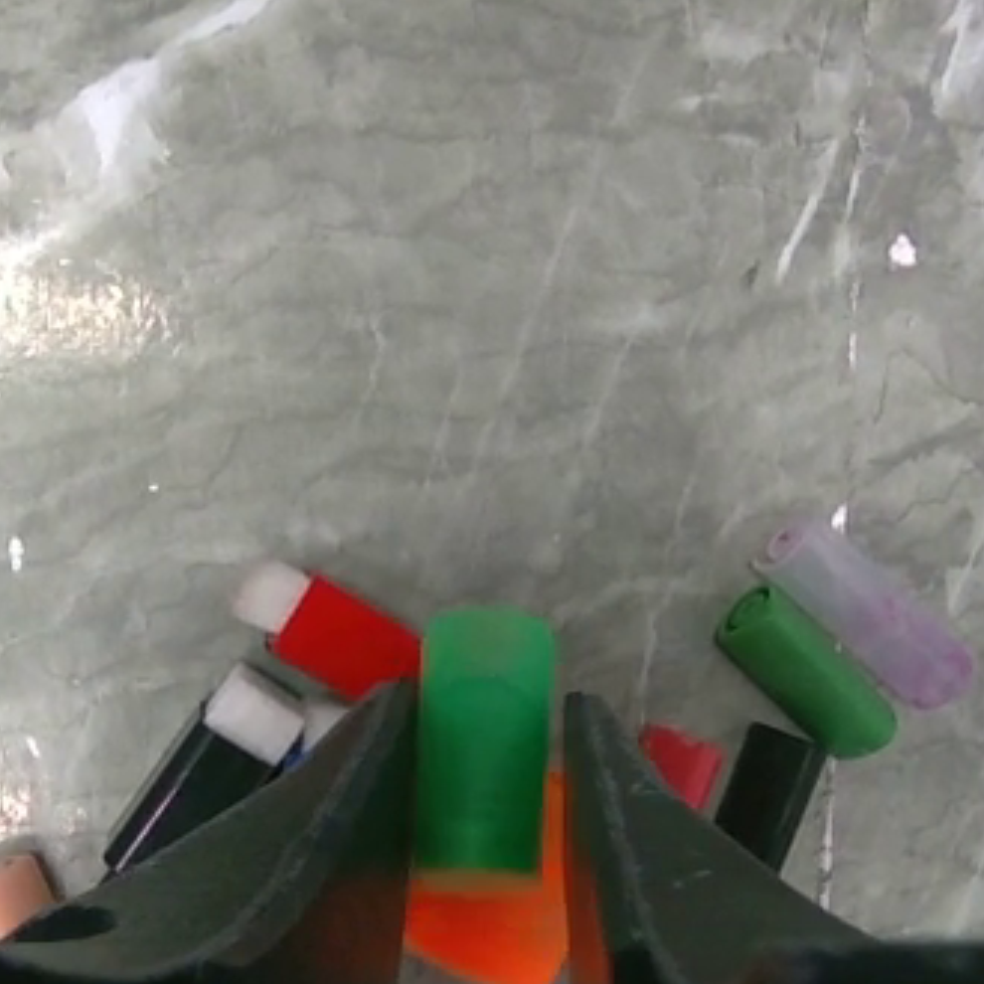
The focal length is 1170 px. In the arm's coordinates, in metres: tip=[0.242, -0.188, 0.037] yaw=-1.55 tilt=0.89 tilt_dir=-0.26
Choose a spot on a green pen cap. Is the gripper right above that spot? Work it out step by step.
Green pen cap: pixel (484, 749)
Going straight down, the gripper lands at: (492, 715)
Gap right in the image ≈ -0.007 m
Gap up in the image ≈ 0.000 m
Image right, in the arm's axes = (cos(yaw), sin(yaw)) = (cos(-1.55), sin(-1.55)) = (0.021, -1.000)
Image up, in the arm's axes = (-sin(yaw), cos(yaw)) = (1.000, 0.021)
Move = gap right × image right + gap up × image up = -0.007 × (0.021, -1.000) + 0.000 × (1.000, 0.021) = (0.000, 0.007) m
New position = tip + move = (0.242, -0.188) + (0.000, 0.007) = (0.242, -0.181) m
Length of the move = √(0.000² + 0.007²) = 0.007 m
Lined up (within 0.02 m)? 0.007 < 0.02, so yes
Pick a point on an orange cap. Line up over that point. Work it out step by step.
Orange cap: pixel (484, 934)
Going straight down, the gripper lands at: (492, 715)
Gap right in the image ≈ 0.003 m
Gap up in the image ≈ -0.034 m
Image right, in the arm's axes = (cos(yaw), sin(yaw)) = (cos(-1.55), sin(-1.55)) = (0.021, -1.000)
Image up, in the arm's axes = (-sin(yaw), cos(yaw)) = (1.000, 0.021)
Move = gap right × image right + gap up × image up = 0.003 × (0.021, -1.000) + (-0.034) × (1.000, 0.021) = (-0.034, -0.004) m
New position = tip + move = (0.242, -0.188) + (-0.034, -0.004) = (0.208, -0.192) m
Length of the move = √((-0.034)² + (-0.004)²) = 0.034 m
Already lined up (within 0.02 m)? 0.034 ≥ 0.02, so no
